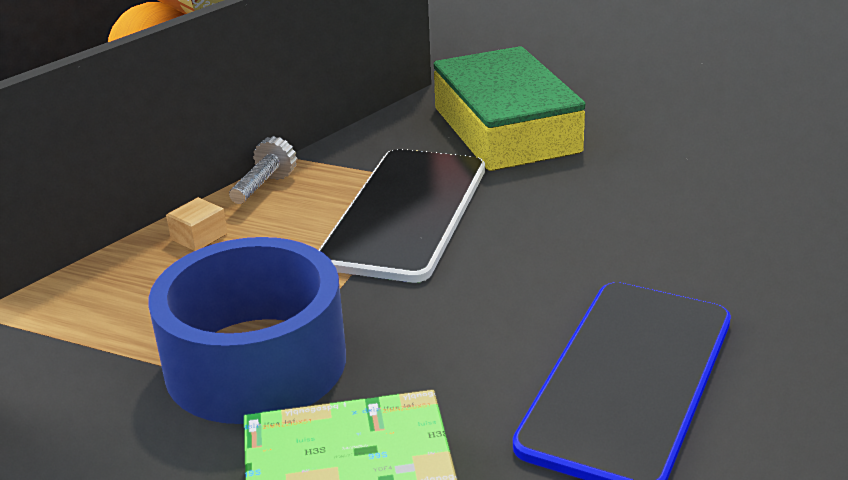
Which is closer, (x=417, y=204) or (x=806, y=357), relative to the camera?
(x=806, y=357)

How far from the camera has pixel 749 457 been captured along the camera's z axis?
48.6 cm

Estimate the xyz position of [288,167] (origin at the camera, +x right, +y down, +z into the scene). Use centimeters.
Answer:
(-9.1, -4.9, 71.6)

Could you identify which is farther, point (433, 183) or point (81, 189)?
point (433, 183)

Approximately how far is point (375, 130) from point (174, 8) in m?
0.167

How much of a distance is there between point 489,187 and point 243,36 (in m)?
0.187

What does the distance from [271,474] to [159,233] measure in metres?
0.265

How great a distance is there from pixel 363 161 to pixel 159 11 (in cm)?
18.7

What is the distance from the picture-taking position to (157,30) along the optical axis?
2.097 feet

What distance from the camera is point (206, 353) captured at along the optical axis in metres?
0.498

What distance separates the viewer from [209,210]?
2.148 feet

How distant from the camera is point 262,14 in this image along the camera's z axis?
695 millimetres

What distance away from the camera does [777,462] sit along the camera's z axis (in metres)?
0.483

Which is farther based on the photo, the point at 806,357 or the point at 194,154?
the point at 194,154

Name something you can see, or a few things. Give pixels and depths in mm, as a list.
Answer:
- bolt (267, 165): 705 mm
- phone (624, 386): 518 mm

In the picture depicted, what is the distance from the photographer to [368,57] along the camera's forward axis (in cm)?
78.4

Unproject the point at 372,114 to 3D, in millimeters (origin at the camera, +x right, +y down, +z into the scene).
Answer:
(-39, -95, 808)

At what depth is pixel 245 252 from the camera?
22.31 inches
